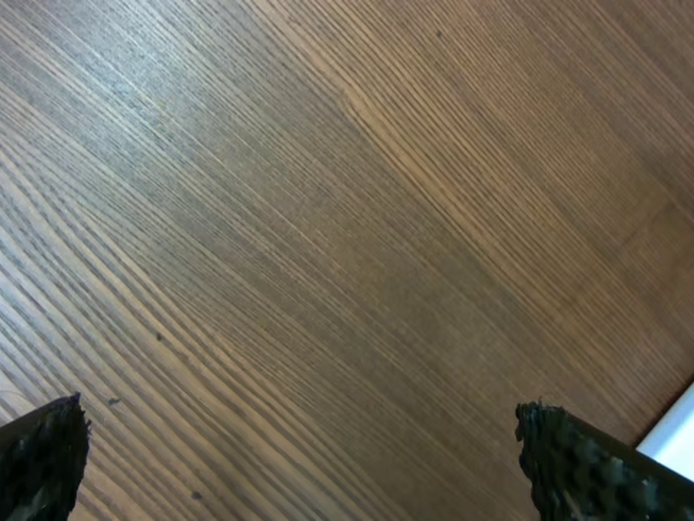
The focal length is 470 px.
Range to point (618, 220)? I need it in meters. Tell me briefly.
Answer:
It's 0.261 m away.
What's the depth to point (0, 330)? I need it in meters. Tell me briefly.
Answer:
Roughly 0.202 m.
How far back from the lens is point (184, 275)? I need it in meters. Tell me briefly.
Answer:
It's roughly 0.217 m from the lens.
